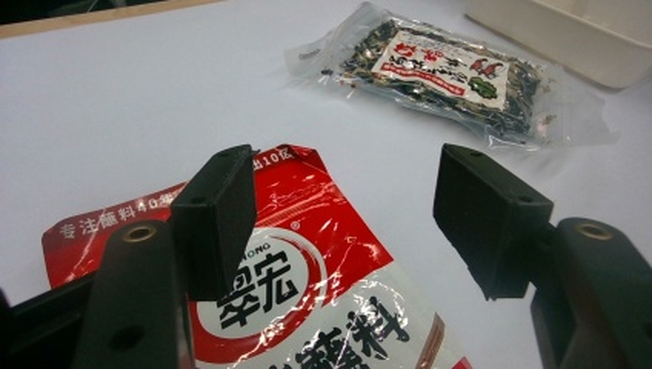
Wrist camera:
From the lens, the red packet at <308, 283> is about 7 inches away.
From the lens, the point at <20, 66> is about 11 inches away.
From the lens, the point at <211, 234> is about 3 inches away.
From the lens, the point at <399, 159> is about 10 inches away.
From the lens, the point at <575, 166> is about 11 inches away.
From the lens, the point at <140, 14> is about 14 inches away.
